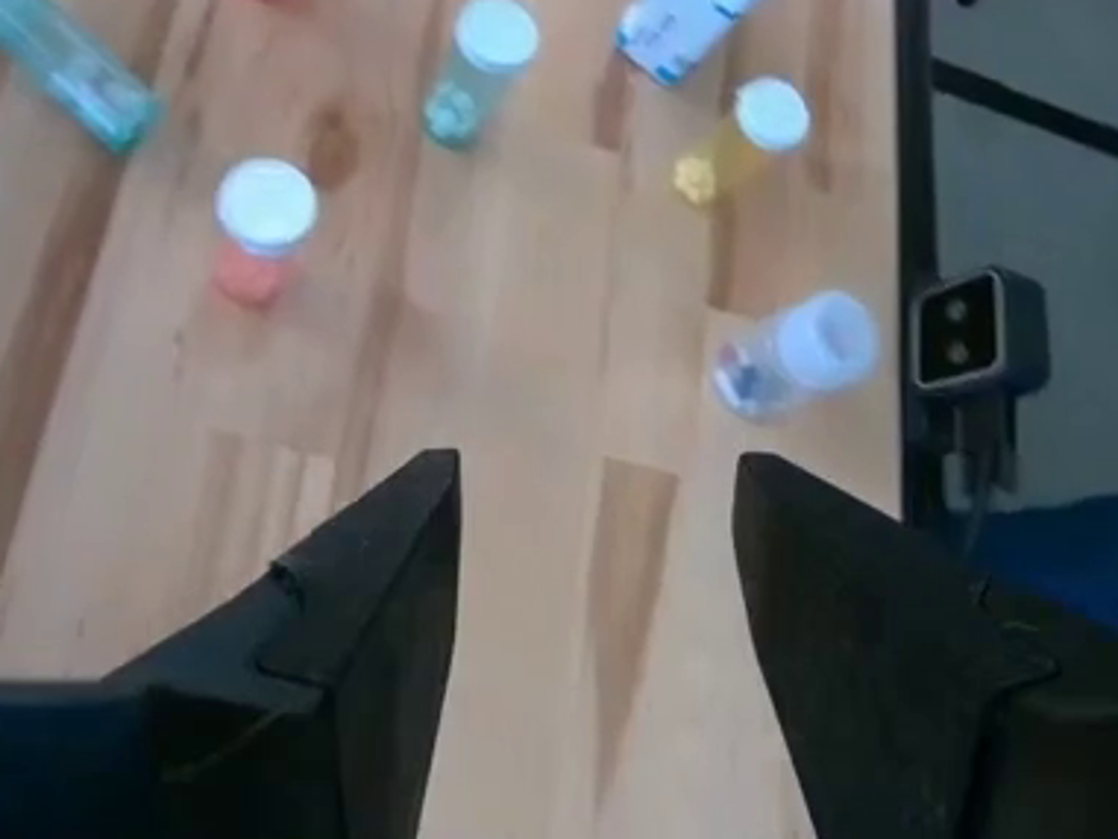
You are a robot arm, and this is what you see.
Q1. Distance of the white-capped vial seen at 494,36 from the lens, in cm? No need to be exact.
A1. 31cm

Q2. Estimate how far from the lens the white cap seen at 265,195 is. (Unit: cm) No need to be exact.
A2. 27cm

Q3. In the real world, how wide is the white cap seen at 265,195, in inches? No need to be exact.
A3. 1in

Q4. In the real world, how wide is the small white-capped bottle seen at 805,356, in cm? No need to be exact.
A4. 3cm

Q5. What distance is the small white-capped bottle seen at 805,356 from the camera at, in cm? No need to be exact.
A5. 32cm

